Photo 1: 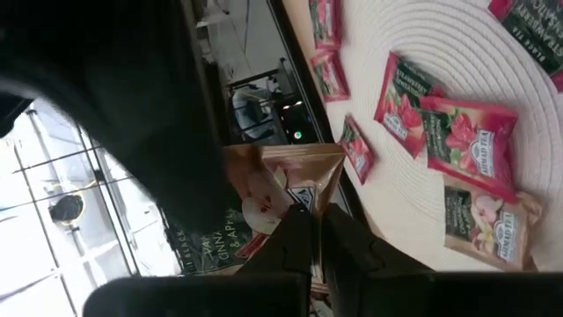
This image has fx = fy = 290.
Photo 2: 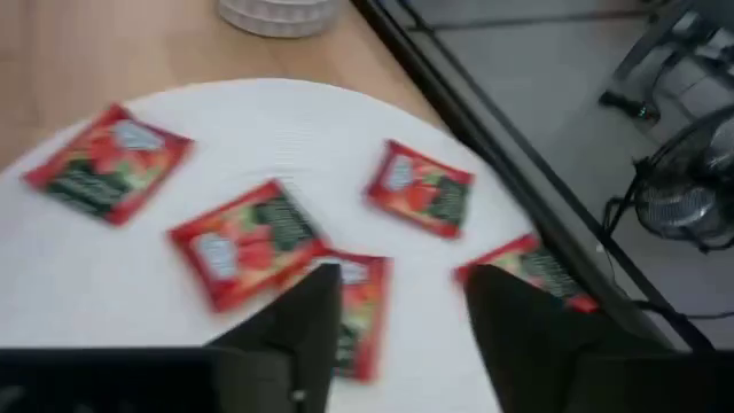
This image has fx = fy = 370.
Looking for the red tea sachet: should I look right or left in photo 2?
left
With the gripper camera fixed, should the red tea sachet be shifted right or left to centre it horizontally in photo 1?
left
